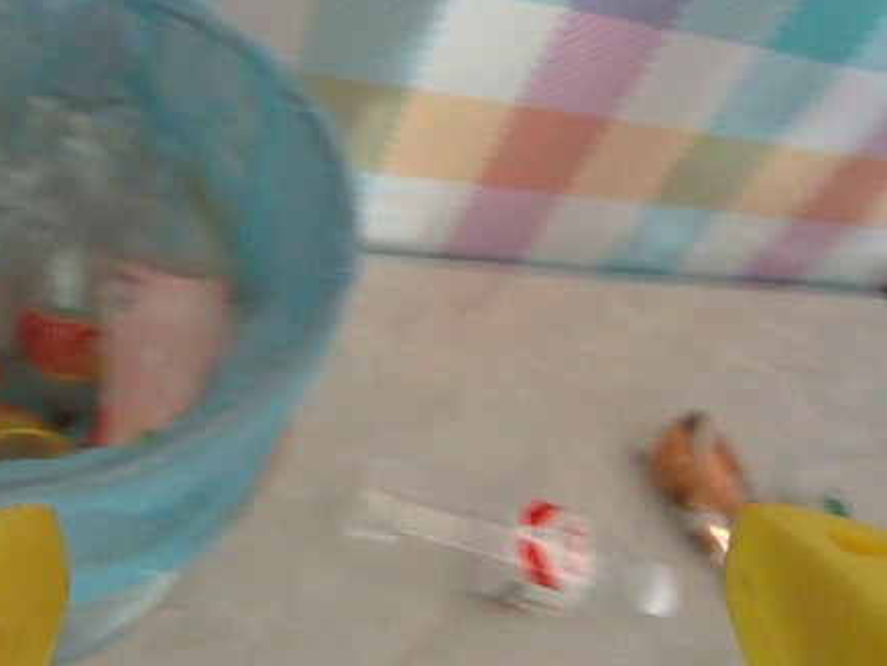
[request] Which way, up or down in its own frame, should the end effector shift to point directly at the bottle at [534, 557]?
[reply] down
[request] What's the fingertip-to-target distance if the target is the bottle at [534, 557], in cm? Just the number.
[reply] 43.7
